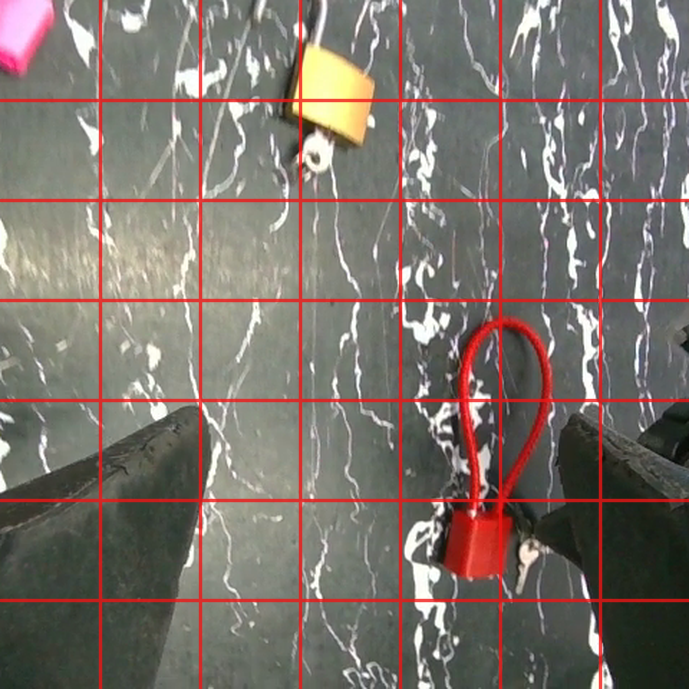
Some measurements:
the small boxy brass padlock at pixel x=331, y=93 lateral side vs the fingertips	left
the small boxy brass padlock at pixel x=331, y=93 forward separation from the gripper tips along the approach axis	172 mm
